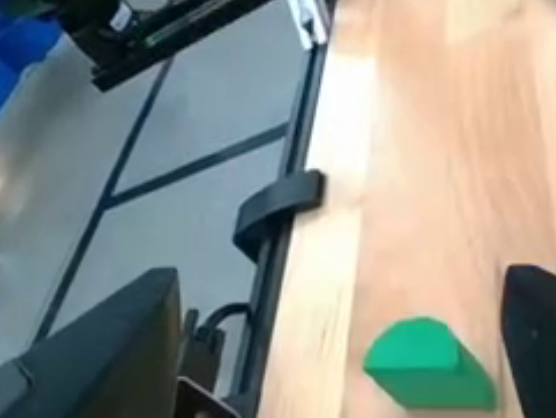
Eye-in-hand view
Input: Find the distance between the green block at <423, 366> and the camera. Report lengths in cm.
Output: Around 25.2 centimeters.
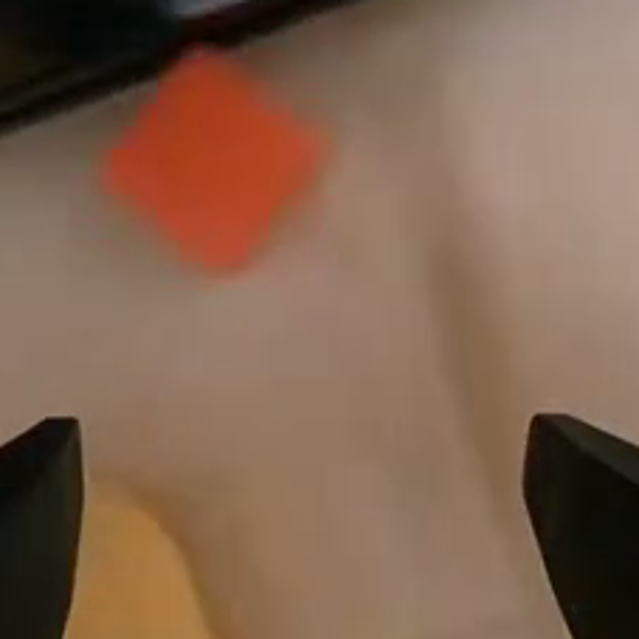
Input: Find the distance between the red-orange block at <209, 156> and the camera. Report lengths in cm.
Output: Around 17.4 centimeters.
